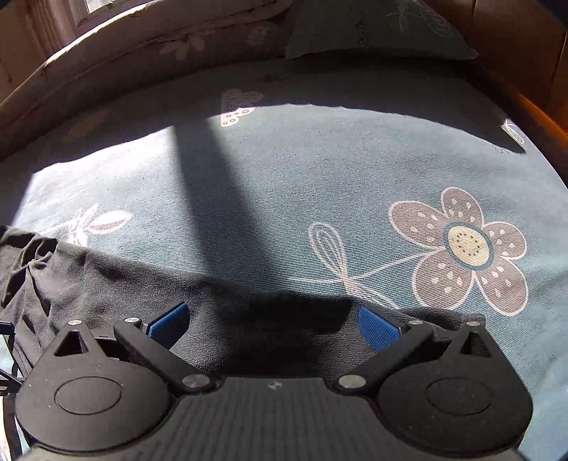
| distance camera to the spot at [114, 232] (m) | 0.209 |
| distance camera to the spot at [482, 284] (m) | 0.142 |
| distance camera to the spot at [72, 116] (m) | 0.439 |
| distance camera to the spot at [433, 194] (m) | 0.187 |
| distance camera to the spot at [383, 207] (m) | 0.186 |
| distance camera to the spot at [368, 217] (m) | 0.184 |
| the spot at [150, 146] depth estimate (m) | 0.275 |
